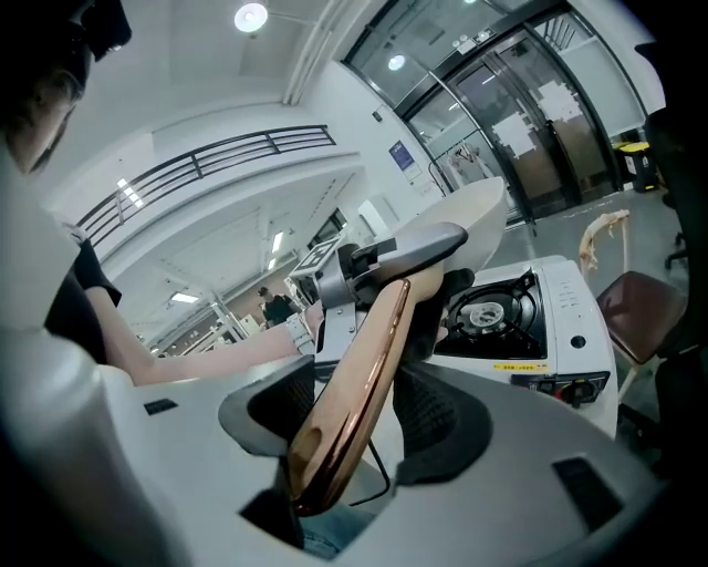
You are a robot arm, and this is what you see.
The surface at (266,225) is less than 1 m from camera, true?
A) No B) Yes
A) No
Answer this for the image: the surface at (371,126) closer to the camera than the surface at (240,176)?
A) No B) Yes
A) No
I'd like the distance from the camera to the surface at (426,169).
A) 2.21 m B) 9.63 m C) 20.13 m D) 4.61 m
A) 2.21 m
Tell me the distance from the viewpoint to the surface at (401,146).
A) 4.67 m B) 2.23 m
B) 2.23 m
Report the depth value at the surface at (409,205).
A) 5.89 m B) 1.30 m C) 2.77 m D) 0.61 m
C) 2.77 m
